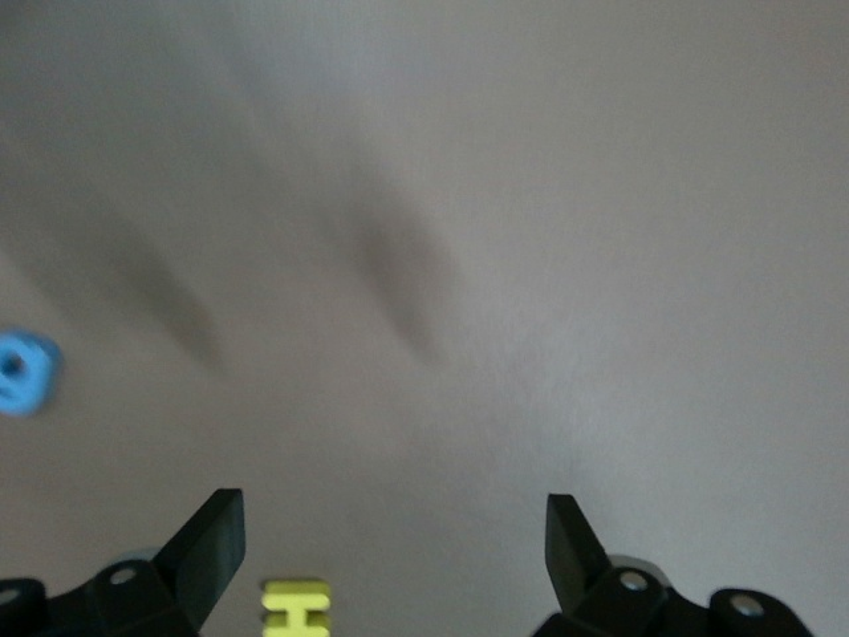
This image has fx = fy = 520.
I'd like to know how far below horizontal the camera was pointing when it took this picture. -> Approx. 74 degrees.
